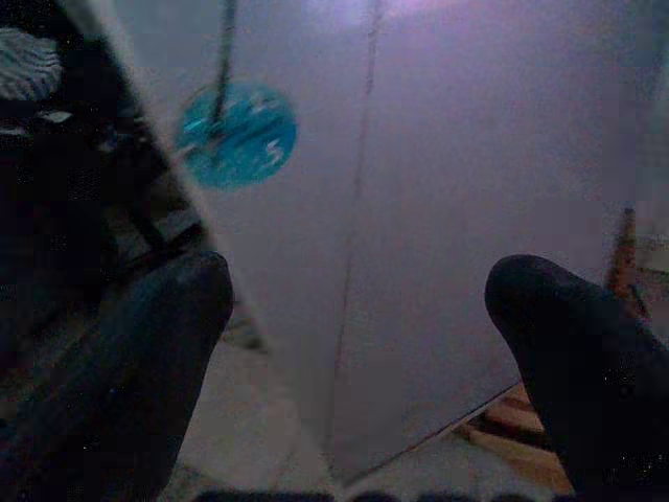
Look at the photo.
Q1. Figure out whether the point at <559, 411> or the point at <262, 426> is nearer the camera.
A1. the point at <559, 411>

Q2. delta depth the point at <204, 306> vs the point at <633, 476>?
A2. about 27 millimeters

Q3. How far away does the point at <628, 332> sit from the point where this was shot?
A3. about 65 millimeters

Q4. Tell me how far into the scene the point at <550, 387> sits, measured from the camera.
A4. about 79 millimeters

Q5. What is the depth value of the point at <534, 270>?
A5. about 89 millimeters

